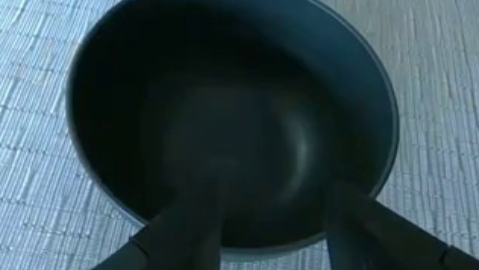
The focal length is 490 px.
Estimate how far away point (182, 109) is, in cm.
28.9
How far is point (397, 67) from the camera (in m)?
0.35
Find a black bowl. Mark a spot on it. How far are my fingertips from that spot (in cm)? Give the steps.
Where the fingertips would meet: pixel (284, 207), depth ≈ 11.0 cm
Black bowl: pixel (229, 79), depth ≈ 29.6 cm
Forward = object depth − fingertip depth = 29.6 − 11.0 = 18.6 cm
Right of the fingertips ≈ -1.6 cm
Down from the fingertips ≈ -4.4 cm
Distance = √(forward² + right² + down²) = √(18.6² + (-1.6)² + (-4.4)²) = 19.2 cm
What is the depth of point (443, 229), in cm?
29.2
